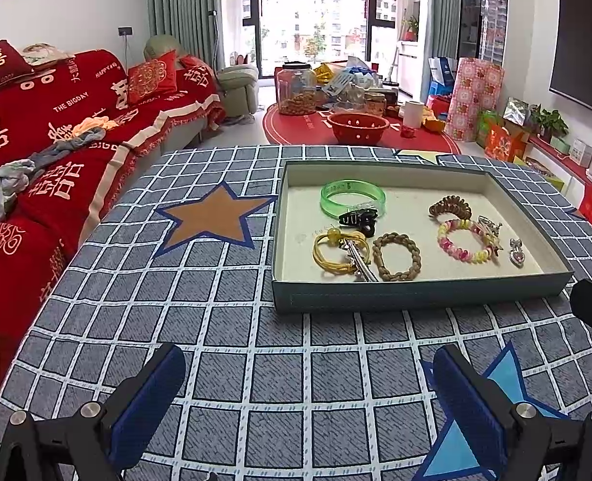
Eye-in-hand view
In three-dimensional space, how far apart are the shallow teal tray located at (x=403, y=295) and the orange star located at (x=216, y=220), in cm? roughly 22.0 cm
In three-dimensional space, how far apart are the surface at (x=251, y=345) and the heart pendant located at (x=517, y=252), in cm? roughly 28.3 cm
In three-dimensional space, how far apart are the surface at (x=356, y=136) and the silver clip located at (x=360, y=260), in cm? roughly 62.6 cm
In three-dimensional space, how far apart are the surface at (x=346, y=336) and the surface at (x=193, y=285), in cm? roughly 13.9 cm
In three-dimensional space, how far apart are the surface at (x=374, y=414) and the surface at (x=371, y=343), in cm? roughly 5.5 cm
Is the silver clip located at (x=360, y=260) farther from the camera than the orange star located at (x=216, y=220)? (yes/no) no
